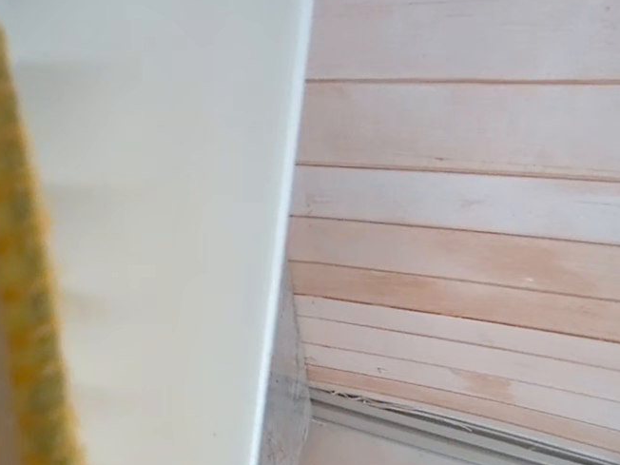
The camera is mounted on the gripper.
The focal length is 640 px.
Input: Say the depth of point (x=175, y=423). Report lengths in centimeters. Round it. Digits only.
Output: 14
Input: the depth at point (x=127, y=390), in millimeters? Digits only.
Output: 136
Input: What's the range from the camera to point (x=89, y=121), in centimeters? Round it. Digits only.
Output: 12
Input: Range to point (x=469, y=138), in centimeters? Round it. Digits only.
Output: 42
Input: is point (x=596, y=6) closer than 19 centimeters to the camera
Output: No.
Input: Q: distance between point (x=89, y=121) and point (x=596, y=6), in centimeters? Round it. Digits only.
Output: 28
